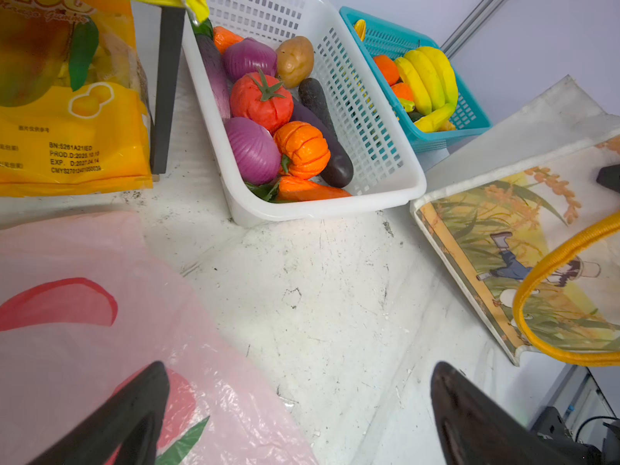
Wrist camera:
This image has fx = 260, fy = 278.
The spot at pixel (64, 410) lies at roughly 0.138 meters from the camera.
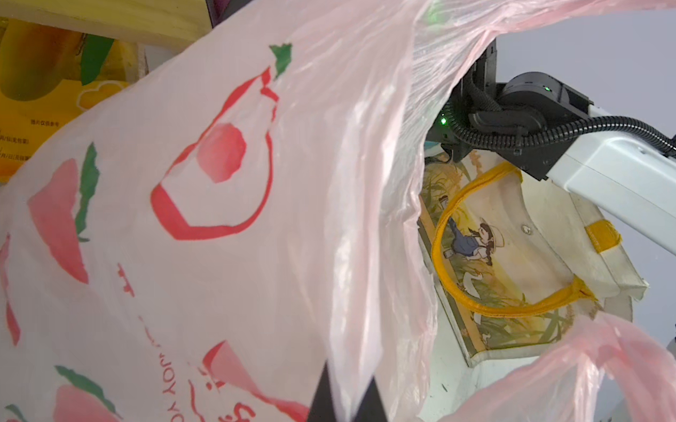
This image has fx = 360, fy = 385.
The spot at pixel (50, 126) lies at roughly 0.268 meters from the camera.
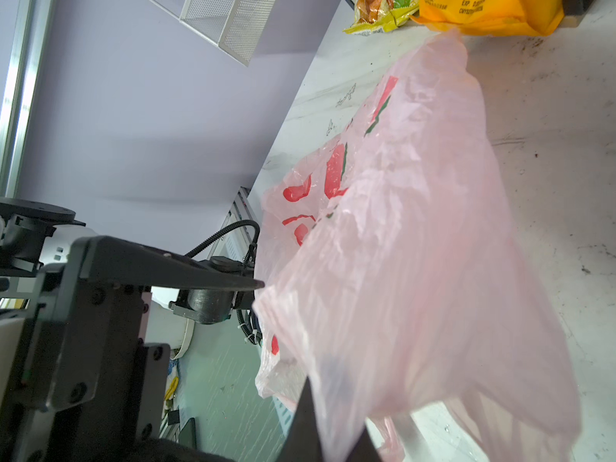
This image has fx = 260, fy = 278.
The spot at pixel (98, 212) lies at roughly 0.588 meters from the camera.
